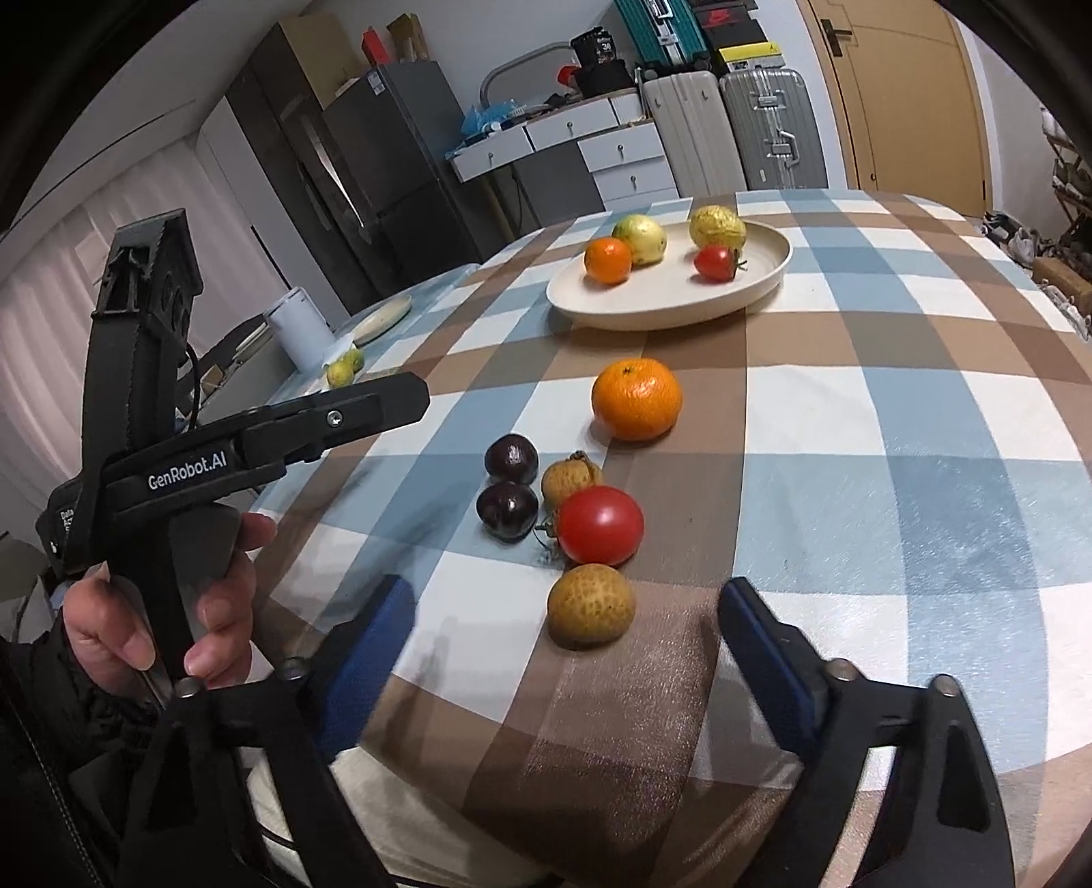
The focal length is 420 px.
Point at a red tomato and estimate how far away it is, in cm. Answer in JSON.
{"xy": [600, 522], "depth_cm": 14.4}
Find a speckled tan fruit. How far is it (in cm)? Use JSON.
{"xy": [589, 605], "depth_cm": 12.5}
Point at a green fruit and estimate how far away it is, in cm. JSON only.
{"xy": [639, 232], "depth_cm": 31.8}
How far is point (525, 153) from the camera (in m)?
1.47
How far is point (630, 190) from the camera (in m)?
1.52
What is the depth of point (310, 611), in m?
0.20
